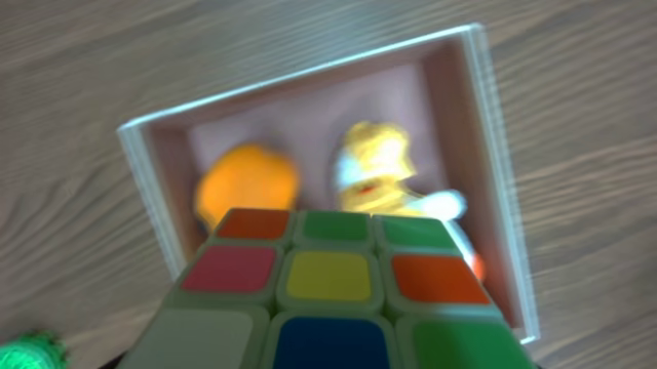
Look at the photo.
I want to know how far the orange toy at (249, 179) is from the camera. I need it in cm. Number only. 21.4
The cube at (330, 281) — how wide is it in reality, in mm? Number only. 20
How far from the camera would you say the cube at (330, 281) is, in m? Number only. 0.067
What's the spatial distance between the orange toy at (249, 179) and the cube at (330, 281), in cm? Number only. 15.8
